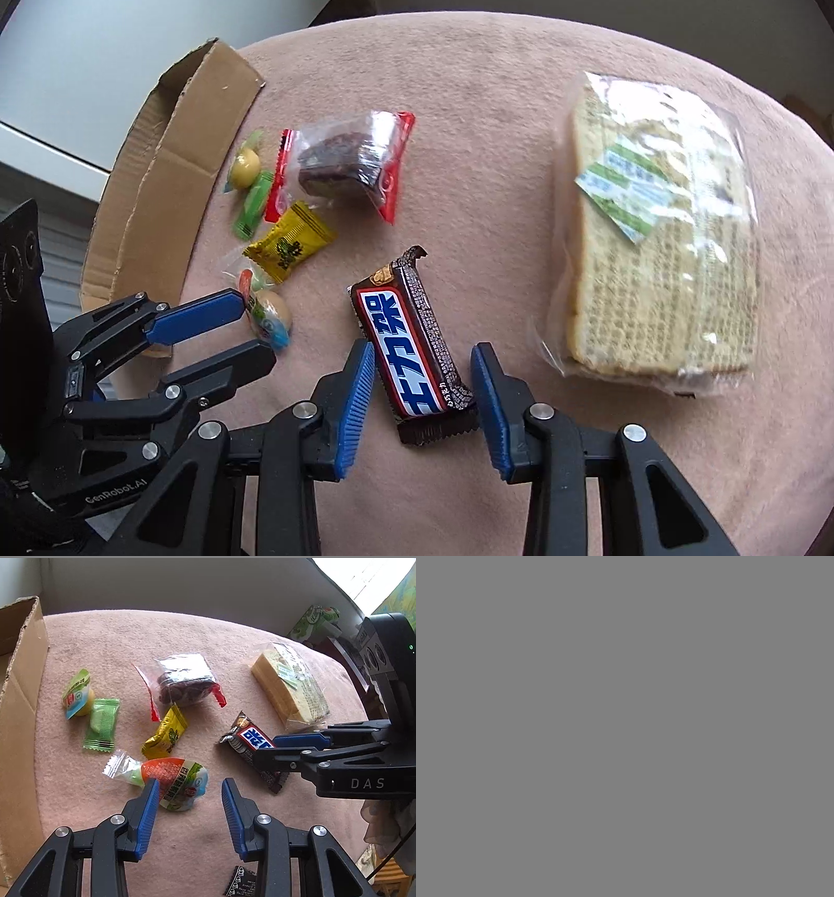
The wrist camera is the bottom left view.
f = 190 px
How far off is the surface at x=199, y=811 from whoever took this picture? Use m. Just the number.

0.137

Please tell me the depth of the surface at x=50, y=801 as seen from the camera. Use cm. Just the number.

9.6

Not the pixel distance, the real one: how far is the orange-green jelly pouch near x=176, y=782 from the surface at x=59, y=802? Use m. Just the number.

0.089

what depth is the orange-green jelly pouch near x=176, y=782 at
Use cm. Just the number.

11.7

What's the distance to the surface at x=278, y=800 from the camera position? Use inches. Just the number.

6.5

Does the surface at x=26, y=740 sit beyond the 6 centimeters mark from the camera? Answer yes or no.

yes

